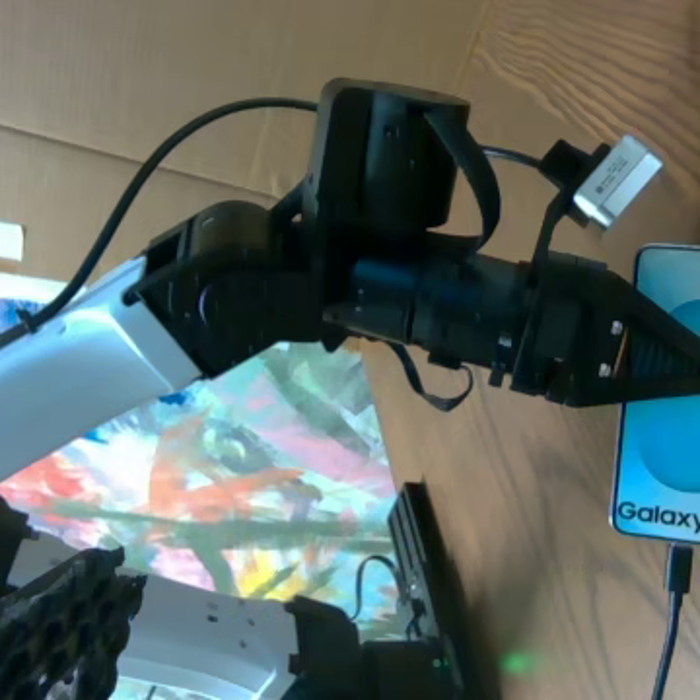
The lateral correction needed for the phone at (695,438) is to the right.
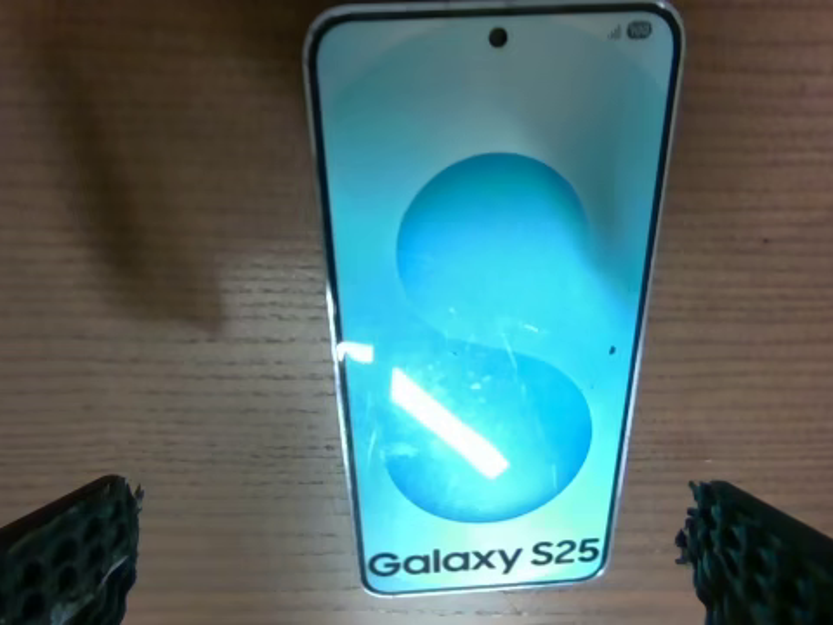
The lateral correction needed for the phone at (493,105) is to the right.
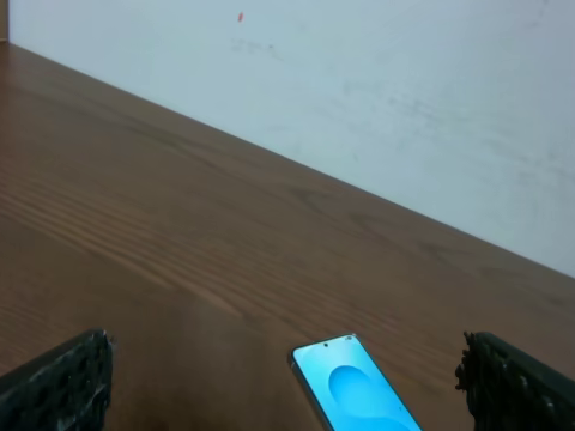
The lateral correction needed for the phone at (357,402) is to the right.
